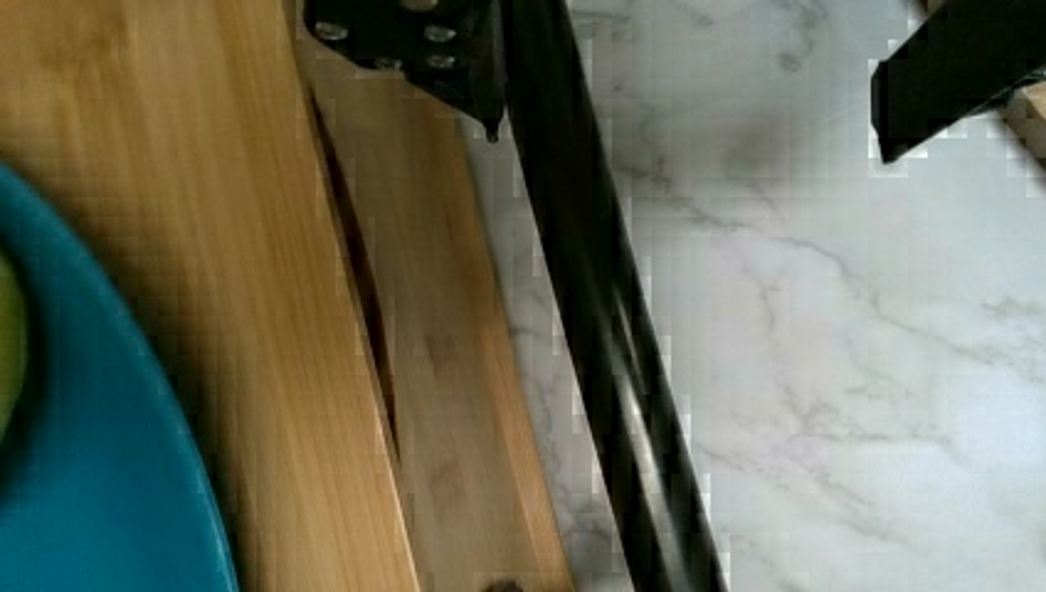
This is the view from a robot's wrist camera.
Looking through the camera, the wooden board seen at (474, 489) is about 20.8 cm away.
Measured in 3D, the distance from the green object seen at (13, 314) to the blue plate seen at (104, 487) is 3.8 cm.
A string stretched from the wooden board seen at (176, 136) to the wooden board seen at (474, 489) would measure 11.5 cm.
